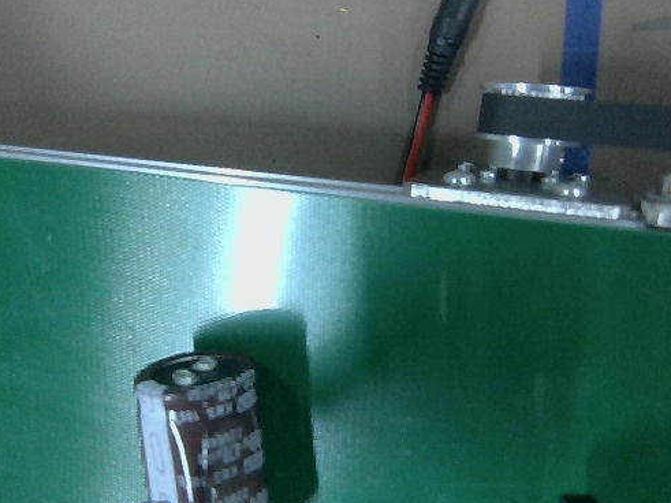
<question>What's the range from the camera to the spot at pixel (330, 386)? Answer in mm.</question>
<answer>163 millimetres.</answer>
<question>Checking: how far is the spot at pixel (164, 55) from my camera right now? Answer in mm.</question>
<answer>Maybe 232 millimetres.</answer>
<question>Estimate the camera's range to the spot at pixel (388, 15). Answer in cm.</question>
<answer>It's 21 centimetres away.</answer>
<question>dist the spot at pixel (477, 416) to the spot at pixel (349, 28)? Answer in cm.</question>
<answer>approx 13 centimetres</answer>
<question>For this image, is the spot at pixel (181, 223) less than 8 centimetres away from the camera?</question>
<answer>No</answer>
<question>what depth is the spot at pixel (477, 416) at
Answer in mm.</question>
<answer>The spot at pixel (477, 416) sits about 152 millimetres away.</answer>
